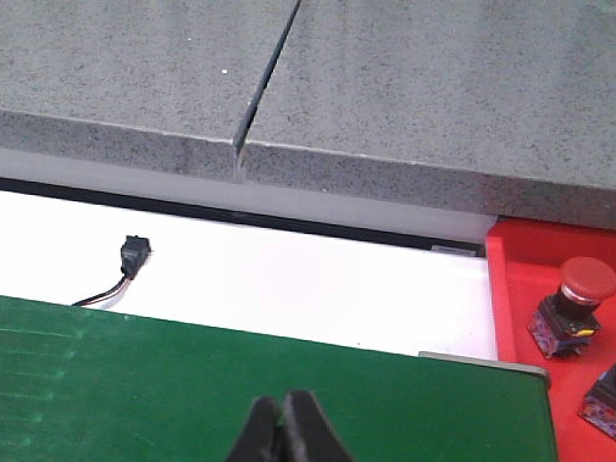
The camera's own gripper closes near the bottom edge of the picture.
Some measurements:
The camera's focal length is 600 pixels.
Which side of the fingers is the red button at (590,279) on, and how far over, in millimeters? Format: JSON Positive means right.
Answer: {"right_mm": 206}
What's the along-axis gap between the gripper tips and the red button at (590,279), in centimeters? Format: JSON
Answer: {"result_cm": 28.5}
